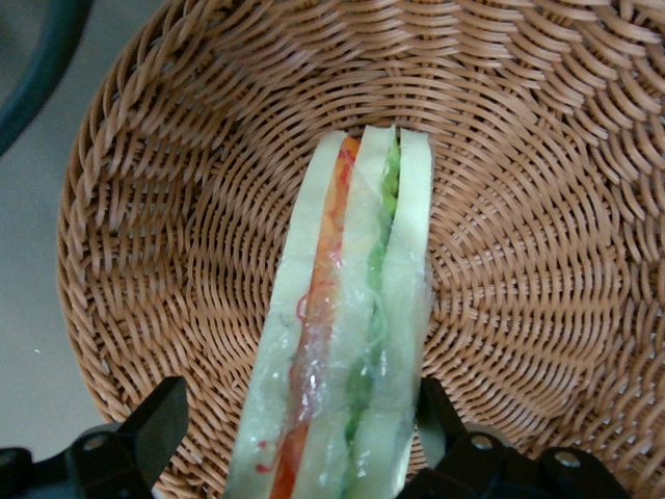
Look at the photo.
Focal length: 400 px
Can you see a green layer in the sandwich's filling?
Yes, there is a green layer in the filling.
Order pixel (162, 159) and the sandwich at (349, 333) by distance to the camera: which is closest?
The sandwich at (349, 333)
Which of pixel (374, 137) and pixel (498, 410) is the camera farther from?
Pixel (498, 410)
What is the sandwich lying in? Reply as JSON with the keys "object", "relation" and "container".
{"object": "sandwich", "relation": "in", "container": "wicker basket"}
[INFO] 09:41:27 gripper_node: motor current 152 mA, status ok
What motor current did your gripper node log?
152 mA
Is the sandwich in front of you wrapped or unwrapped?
The sandwich is wrapped in clear plastic.
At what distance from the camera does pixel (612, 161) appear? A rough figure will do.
6 inches
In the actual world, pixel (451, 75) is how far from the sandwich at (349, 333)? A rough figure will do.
5 inches
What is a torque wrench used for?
A torque wrench is used to tighten bolts or nuts to a specific torque.
